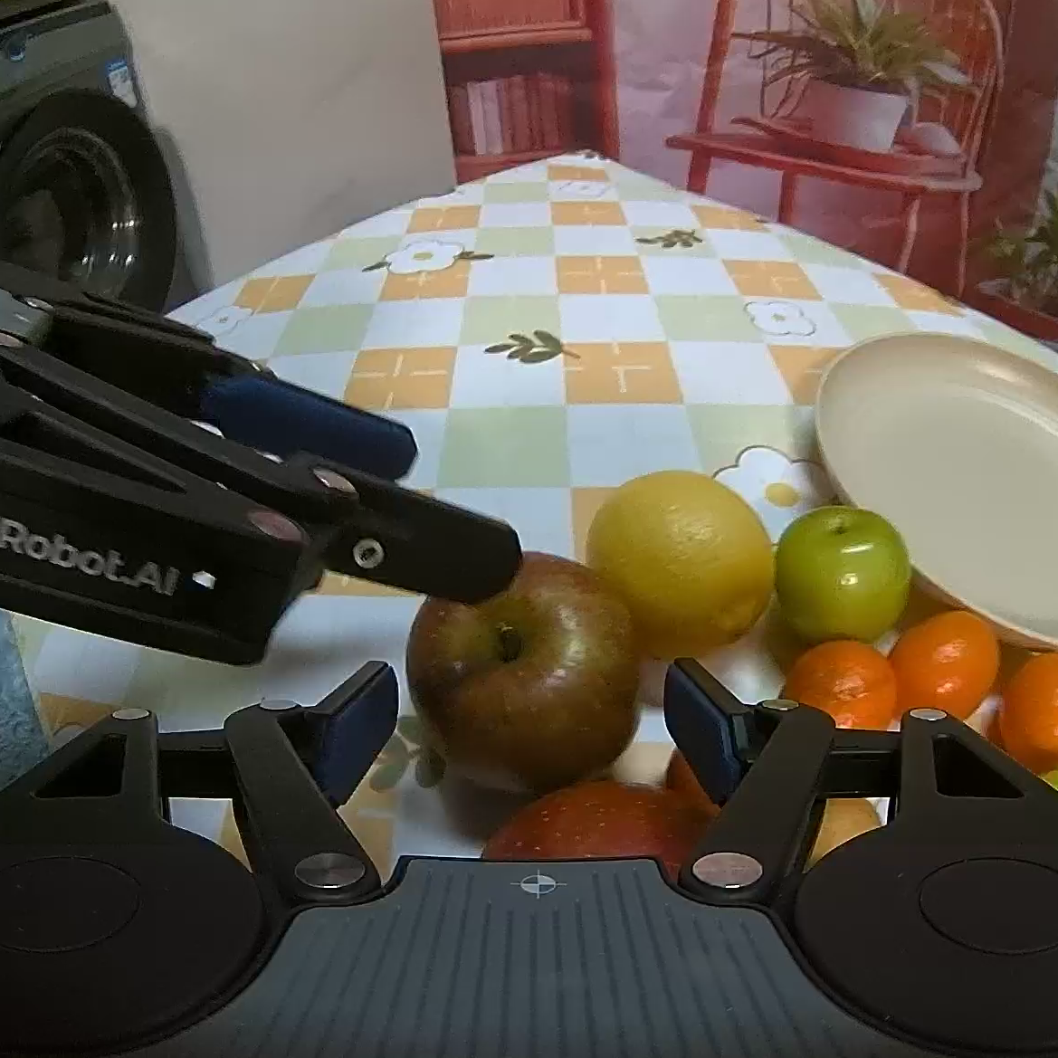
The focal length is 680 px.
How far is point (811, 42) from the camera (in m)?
0.630
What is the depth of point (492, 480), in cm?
28.1
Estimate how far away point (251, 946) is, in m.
0.044
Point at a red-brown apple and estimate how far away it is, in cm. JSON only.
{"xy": [524, 669], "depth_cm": 13.6}
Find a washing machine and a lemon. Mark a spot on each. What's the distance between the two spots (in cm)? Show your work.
Washing machine: pixel (53, 181), depth: about 86.3 cm
Lemon: pixel (678, 561), depth: about 18.4 cm
Offset in the image plane: about 106.7 cm
Depth offset = 86.3 - 18.4 = 67.9 cm
Total distance = sqrt(offset in the image plane^2 + depth offset^2) = sqrt(106.7^2 + 67.9^2) = 126.5 cm
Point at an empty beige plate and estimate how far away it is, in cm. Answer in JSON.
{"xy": [1005, 471], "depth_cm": 25.8}
